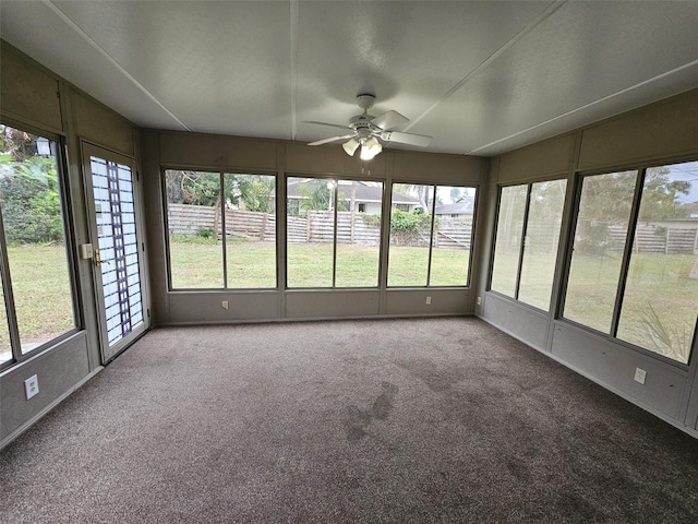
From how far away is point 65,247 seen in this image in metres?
2.51

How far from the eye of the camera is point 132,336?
3465mm

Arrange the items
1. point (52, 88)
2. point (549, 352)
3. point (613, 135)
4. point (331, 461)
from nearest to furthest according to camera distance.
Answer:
point (331, 461) → point (52, 88) → point (613, 135) → point (549, 352)

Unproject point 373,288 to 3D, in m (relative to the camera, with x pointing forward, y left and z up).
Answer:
(4.59, -0.39, -0.42)

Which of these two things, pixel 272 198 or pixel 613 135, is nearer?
pixel 613 135

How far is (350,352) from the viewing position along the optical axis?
344 centimetres

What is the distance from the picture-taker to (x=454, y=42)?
1.73m

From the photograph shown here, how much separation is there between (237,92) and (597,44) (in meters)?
2.55

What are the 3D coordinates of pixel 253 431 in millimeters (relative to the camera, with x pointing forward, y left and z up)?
(2125, 696, -1237)

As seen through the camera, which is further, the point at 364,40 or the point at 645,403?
the point at 645,403

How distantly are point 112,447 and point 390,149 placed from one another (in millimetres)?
4297

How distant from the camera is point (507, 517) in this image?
1558 mm

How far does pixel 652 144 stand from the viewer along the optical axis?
8.18ft

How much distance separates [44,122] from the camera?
2.22m

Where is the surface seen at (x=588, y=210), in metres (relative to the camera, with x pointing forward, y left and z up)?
(3.14, -2.58, 0.56)

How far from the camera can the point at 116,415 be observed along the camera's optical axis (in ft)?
7.38

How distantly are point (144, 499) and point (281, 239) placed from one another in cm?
305

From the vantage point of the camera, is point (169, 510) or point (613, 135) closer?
point (169, 510)

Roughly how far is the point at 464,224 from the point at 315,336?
2.97 meters

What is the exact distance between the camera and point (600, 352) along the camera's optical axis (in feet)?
9.53

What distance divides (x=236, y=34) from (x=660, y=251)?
367 centimetres

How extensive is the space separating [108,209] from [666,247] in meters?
5.25

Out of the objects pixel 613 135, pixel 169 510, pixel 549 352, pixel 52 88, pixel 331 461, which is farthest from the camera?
pixel 549 352
